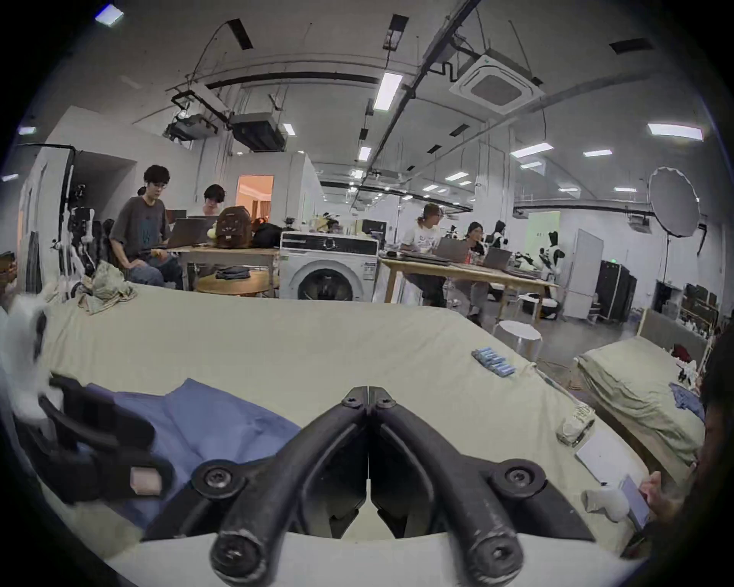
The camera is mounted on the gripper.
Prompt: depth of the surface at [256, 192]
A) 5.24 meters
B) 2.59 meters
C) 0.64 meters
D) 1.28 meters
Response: A

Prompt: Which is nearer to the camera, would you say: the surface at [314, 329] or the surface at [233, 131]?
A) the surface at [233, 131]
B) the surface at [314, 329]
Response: B

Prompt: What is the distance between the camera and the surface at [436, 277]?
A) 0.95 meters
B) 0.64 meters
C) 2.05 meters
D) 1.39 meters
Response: C

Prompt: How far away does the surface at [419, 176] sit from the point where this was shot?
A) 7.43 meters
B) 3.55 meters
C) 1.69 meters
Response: A

